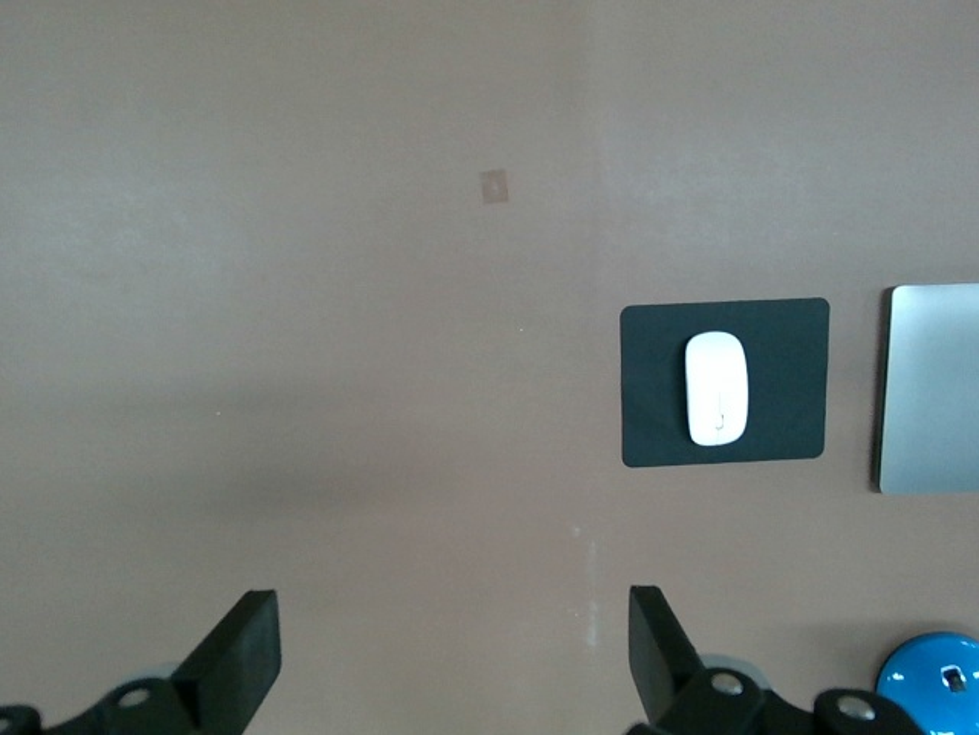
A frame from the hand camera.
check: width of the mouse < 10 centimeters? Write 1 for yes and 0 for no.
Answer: 1
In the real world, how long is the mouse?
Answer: 11.1 centimeters.
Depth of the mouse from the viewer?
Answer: 57.0 centimeters.
